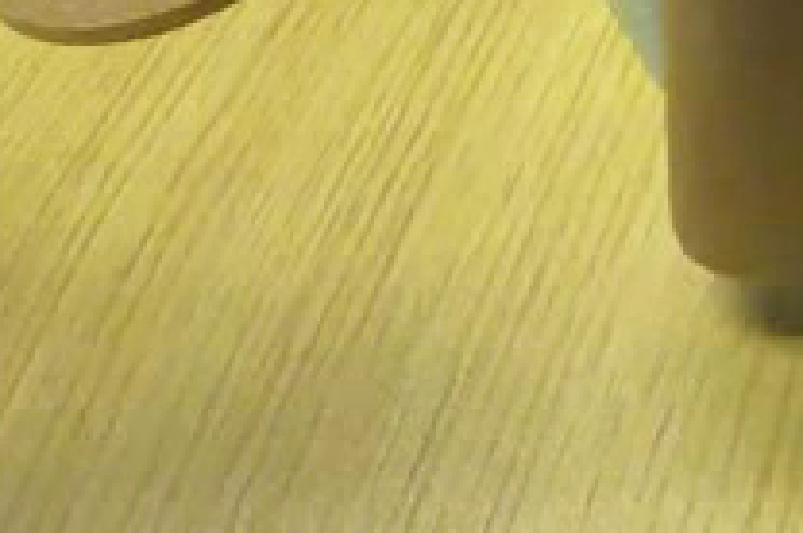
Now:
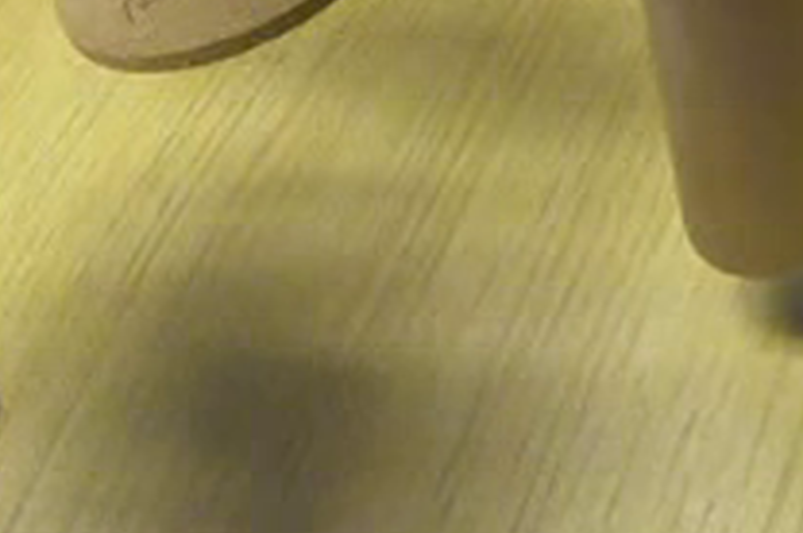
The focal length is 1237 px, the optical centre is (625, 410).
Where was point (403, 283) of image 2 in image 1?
[359, 271]
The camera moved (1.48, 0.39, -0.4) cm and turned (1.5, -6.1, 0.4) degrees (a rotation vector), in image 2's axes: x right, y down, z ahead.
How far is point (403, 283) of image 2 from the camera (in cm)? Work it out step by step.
Same point in image 1: (359, 271)
Lens distortion: too large to triangulate
Depth by eye ≈ 19.9 cm
